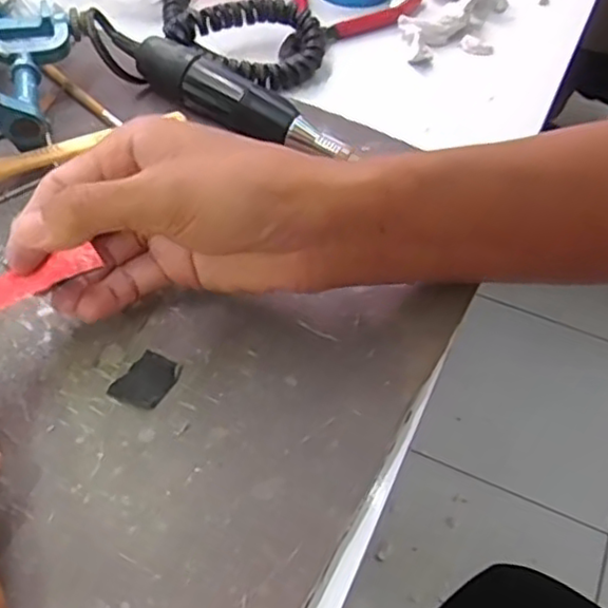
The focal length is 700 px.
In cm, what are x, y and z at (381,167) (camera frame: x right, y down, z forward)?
(2.9, -5.2, 27.7)

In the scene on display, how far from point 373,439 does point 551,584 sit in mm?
470

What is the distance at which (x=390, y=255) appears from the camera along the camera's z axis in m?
0.293

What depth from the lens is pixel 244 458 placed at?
0.273 meters

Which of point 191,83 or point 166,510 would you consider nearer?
point 166,510

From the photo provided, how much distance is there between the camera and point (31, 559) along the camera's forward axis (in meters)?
0.238

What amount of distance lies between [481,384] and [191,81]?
940 mm

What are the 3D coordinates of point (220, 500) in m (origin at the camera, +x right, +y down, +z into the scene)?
(-0.032, 0.075, 0.260)

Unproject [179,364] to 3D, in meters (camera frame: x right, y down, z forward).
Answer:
(-0.054, 0.027, 0.299)

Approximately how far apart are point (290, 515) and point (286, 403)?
50 mm

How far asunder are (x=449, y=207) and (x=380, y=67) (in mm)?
224

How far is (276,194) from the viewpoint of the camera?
0.851 feet

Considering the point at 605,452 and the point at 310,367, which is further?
the point at 605,452

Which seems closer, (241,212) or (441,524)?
(241,212)

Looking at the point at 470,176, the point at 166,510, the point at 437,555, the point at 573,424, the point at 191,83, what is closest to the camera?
the point at 166,510

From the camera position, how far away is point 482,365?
1.226m

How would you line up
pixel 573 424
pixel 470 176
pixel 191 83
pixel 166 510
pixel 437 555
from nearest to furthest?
pixel 166 510
pixel 470 176
pixel 191 83
pixel 437 555
pixel 573 424

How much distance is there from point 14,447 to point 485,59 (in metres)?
0.398

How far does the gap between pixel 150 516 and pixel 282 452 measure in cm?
5.8

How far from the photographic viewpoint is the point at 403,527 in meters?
1.107

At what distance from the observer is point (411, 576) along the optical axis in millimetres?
1062

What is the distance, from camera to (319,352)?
0.312 meters

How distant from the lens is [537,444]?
1.202m
